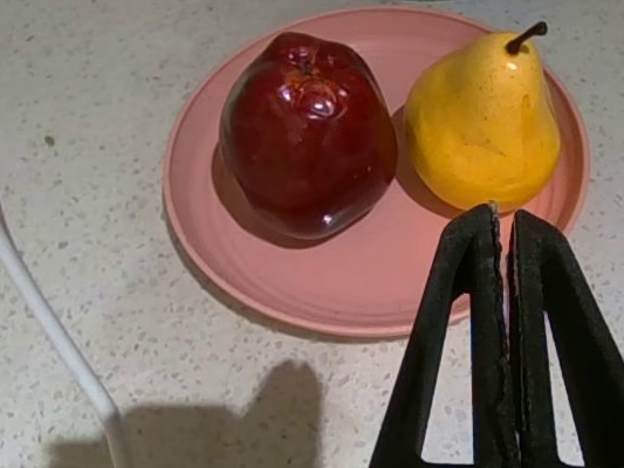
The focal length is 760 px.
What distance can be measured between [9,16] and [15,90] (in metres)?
0.059

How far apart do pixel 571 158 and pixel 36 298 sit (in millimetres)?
246

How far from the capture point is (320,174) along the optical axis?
29.3 centimetres

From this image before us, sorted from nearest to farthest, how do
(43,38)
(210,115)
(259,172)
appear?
(259,172), (210,115), (43,38)

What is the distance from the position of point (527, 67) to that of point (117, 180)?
0.198 meters

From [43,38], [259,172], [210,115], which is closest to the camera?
[259,172]

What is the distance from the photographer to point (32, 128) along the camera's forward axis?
1.312 ft

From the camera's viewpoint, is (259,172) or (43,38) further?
(43,38)

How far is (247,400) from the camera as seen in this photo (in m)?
0.306

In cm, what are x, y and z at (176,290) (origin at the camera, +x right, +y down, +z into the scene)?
(-5.7, 2.5, 33.8)

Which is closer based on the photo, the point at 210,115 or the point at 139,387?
the point at 139,387

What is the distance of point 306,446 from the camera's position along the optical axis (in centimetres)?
29.2

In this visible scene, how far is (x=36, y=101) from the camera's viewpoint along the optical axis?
0.411 meters

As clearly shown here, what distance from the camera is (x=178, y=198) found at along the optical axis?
1.120 feet

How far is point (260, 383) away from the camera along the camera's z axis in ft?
1.015

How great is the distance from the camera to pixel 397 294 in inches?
12.60

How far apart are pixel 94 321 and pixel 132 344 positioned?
2.1cm

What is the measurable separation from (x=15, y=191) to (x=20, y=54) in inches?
3.72

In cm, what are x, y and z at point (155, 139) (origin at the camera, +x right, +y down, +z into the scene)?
(-7.5, -4.6, 38.9)

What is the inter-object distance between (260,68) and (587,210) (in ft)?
0.546

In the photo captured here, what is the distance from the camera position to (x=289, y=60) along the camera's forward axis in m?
0.289

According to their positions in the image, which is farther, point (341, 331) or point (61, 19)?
point (61, 19)

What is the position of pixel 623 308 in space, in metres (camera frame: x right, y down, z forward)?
(0.135, 0.032, 0.315)
